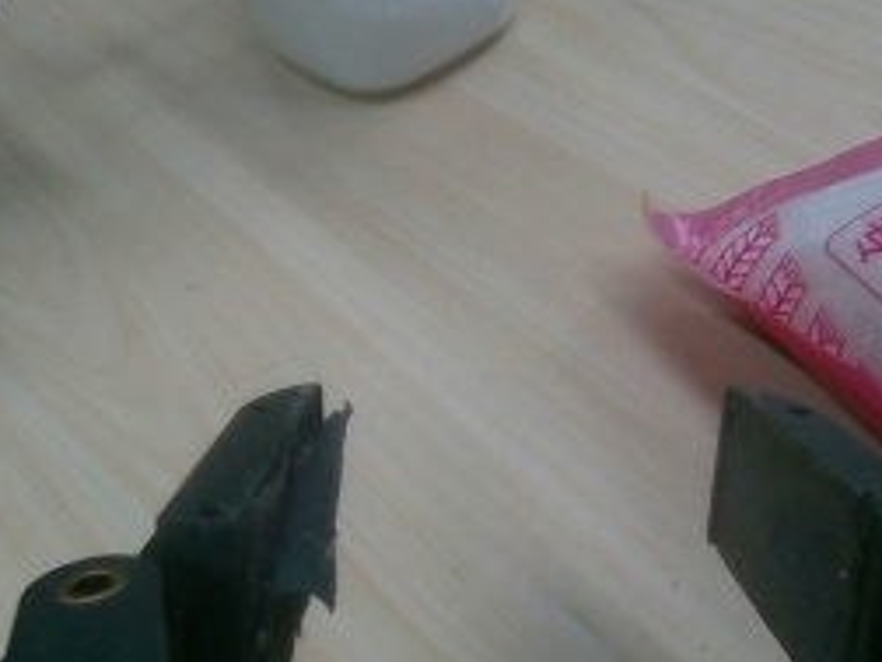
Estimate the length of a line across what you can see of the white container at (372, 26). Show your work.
Actual span: about 7.5 cm
Edge pixels: (260, 29), (498, 29)
Span in pixels = 498 - 260 = 238 px
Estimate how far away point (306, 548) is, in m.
0.083
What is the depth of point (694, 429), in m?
0.159
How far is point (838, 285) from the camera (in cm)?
13.7
